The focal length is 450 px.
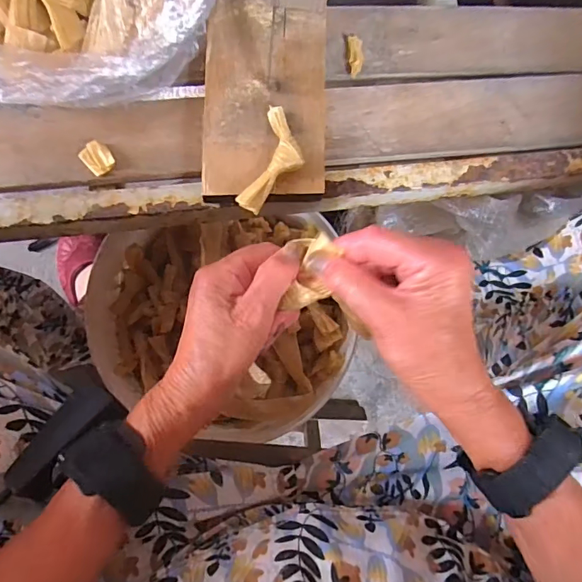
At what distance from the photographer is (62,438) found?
0.850ft

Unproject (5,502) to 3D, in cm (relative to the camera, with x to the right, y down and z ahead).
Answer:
(-16.1, 11.9, 25.2)

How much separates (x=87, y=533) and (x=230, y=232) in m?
0.302

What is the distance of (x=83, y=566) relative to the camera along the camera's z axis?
22.0cm

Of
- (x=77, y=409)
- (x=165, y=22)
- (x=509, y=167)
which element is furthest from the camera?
(x=509, y=167)

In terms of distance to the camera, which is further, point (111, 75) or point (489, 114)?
point (489, 114)

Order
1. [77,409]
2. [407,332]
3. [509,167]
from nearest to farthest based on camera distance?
[407,332] → [77,409] → [509,167]

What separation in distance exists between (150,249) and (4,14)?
243 millimetres

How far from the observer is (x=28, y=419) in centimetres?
27.4

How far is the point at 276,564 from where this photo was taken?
0.234 metres

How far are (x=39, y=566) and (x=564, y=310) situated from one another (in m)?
0.358

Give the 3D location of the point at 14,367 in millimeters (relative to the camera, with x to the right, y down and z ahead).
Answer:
(-172, 48, 278)

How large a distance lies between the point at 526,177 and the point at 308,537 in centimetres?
30.9

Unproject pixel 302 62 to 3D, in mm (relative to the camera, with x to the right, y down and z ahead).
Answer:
(8, -165, 323)

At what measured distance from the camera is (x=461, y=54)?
361 mm

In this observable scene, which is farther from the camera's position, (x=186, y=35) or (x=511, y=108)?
(x=511, y=108)

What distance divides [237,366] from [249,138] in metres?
0.162

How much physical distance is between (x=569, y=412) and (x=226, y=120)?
30.9cm

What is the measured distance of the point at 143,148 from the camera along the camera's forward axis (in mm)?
325

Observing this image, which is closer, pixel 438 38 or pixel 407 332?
pixel 407 332

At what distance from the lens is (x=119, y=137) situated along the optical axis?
0.325 m

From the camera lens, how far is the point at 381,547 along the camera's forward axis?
0.244m

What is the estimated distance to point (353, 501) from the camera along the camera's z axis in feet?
1.041
